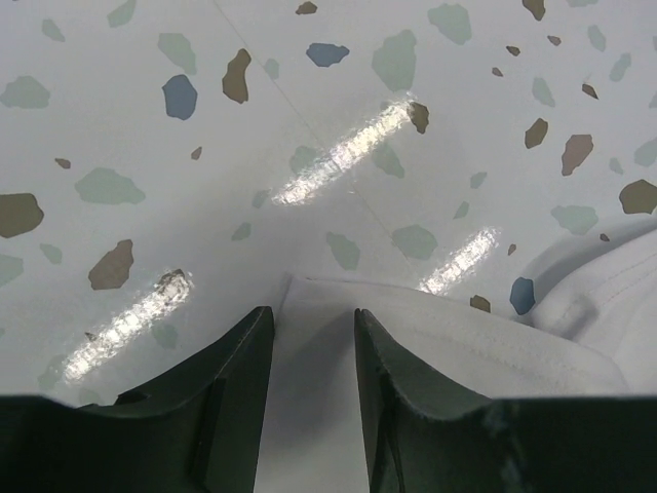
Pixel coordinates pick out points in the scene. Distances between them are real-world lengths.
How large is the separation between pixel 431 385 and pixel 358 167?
9.7 cm

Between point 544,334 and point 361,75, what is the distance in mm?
129

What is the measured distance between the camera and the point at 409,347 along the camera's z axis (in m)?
0.162

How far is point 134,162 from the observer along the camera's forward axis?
14.2cm

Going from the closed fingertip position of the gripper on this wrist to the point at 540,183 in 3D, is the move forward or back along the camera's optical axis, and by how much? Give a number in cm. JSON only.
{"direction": "forward", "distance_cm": 2.0}

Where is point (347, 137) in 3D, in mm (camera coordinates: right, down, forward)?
(5, -43, 154)

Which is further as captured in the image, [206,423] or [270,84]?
[270,84]

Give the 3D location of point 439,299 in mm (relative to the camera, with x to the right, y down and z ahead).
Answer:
(43, 20, 163)

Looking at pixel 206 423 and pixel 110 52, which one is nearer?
pixel 206 423

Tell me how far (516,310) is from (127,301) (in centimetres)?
15.5

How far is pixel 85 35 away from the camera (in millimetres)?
137

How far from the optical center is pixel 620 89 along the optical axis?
172 millimetres

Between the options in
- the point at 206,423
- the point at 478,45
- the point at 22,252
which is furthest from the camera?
the point at 478,45

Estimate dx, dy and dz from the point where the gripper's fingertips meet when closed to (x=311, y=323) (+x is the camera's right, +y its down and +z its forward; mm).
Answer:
(-1, 4, 7)

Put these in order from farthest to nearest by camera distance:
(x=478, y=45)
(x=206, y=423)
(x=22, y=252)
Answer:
(x=478, y=45) → (x=22, y=252) → (x=206, y=423)

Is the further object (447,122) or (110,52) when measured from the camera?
(447,122)

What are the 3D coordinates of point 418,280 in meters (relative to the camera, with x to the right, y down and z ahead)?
(0.033, 0.012, 0.161)

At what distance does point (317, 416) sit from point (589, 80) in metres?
0.181

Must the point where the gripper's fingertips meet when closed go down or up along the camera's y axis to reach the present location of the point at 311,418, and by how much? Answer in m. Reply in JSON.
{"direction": "down", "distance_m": 0.042}

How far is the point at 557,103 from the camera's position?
167 mm

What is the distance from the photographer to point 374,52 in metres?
0.154

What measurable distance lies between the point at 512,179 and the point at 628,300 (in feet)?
0.230

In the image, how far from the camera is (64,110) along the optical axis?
0.137 m

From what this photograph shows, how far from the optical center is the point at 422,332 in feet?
0.533

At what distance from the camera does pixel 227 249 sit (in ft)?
0.487

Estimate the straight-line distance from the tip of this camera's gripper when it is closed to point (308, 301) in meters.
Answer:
0.008

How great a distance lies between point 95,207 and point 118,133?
0.028m
